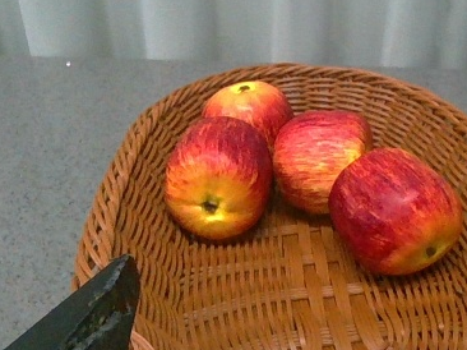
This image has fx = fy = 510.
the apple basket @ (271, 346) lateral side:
Left
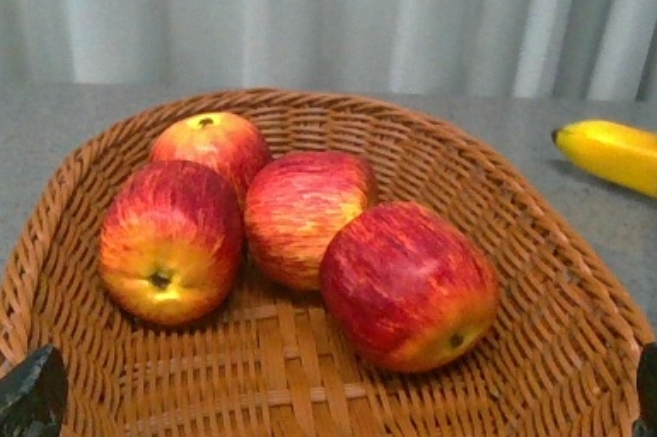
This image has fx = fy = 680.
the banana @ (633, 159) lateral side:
Right
